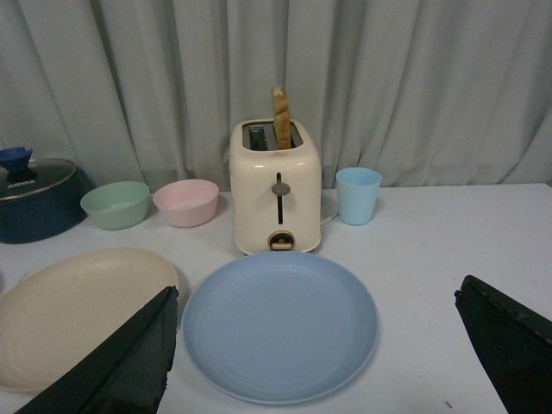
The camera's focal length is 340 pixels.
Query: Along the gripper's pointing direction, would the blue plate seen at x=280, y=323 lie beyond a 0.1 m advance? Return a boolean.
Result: True
